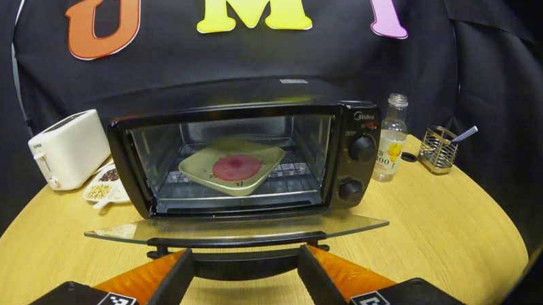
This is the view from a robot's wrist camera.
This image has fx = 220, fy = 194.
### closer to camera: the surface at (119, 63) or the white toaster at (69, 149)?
That's the white toaster at (69, 149).

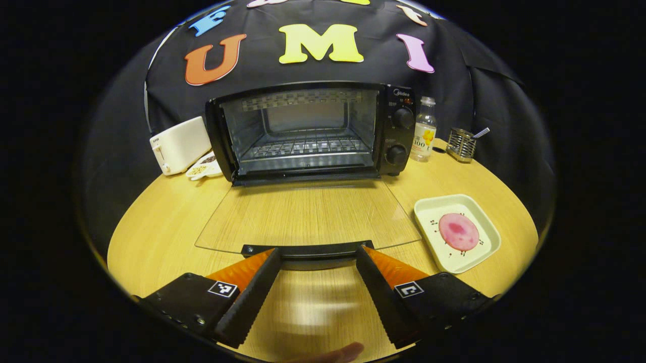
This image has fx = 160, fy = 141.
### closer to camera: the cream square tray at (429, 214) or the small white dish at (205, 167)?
That's the cream square tray.

